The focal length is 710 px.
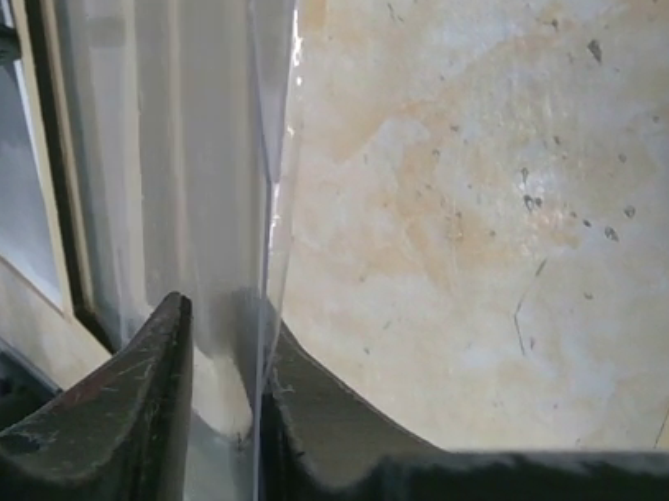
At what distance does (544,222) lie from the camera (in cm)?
18.6

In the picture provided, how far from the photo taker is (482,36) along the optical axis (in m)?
0.178

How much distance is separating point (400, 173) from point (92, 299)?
0.283 meters

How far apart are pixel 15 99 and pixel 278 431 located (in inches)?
15.56

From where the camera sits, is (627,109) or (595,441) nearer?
(627,109)

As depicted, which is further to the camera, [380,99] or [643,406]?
[380,99]

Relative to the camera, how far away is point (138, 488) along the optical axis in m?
0.065

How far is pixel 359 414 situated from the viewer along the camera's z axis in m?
0.087

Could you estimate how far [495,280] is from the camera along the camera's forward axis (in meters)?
0.204

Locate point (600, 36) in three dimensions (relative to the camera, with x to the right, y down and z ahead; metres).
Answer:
(0.056, -0.046, 0.158)

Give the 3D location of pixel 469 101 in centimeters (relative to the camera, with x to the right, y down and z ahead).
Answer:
(3.4, -3.9, 18.8)

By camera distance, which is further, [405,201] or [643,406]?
[405,201]

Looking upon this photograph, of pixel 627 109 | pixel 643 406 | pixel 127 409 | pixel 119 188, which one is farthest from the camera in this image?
pixel 119 188

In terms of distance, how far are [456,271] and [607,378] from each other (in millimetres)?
47

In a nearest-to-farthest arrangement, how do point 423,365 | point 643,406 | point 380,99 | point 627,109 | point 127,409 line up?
point 127,409
point 627,109
point 643,406
point 380,99
point 423,365

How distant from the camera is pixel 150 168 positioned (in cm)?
32.3

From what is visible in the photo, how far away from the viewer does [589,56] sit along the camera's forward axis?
0.162m

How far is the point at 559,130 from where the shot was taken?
174 millimetres

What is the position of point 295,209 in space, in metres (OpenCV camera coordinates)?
(-0.015, -0.015, 0.255)

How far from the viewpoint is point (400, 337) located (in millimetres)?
242

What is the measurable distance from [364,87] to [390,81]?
0.036ft

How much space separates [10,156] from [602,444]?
1.309 ft

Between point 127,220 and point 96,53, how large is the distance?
0.291 ft
